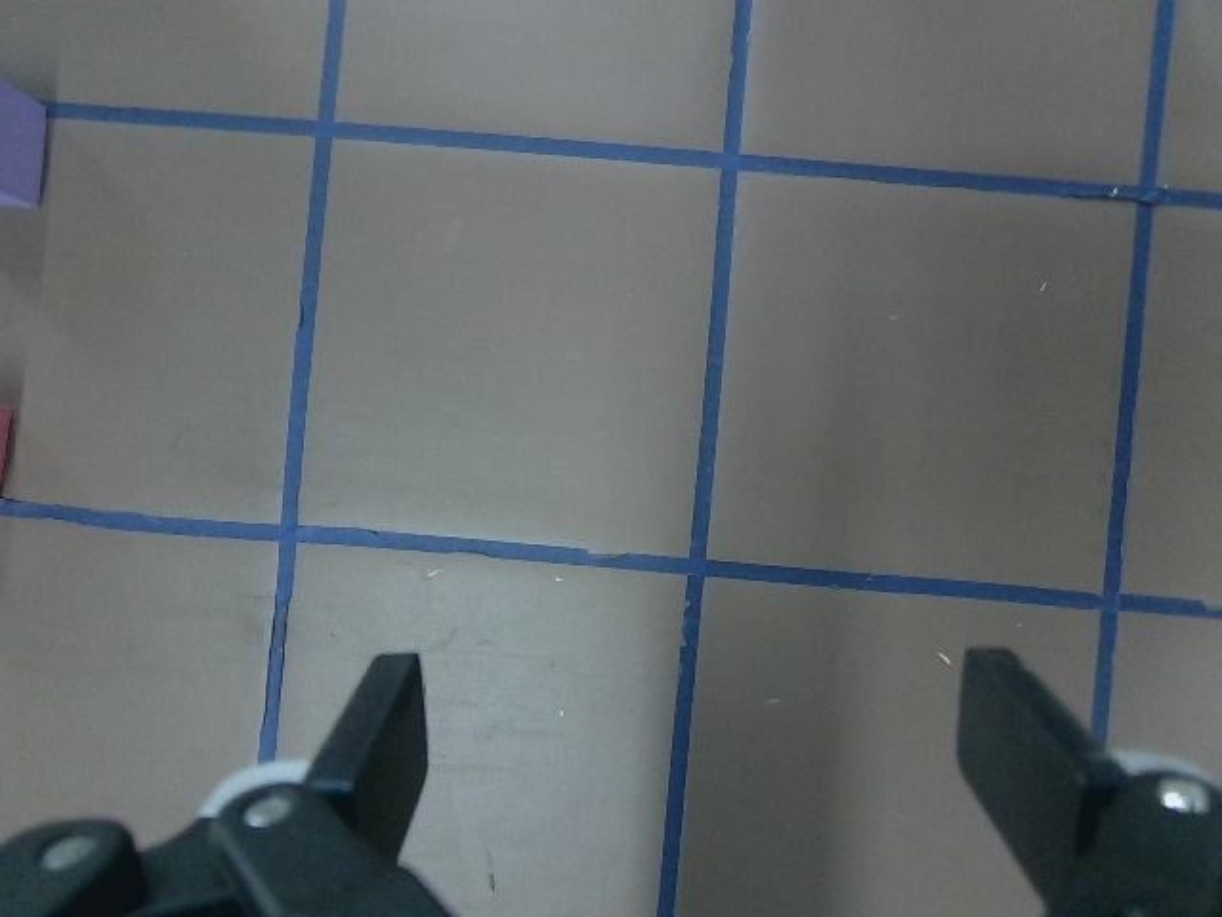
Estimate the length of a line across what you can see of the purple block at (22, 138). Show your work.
Physical size ≈ 6.3 cm
Opposite edges: (22, 94), (22, 207)
Apparent size = 207 - 94 = 113 px
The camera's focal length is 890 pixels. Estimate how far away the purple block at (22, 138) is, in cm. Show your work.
Depth = focal length · physical size / apparent size = 890 · 6.3 / 113 = 49.6 cm
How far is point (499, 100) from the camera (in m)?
0.521
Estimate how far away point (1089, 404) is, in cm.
51.7
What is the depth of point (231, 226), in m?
0.522
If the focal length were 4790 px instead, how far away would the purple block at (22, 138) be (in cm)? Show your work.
Depth = focal length · physical size / apparent size = 4790 · 6.3 / 113 = 267.1 cm
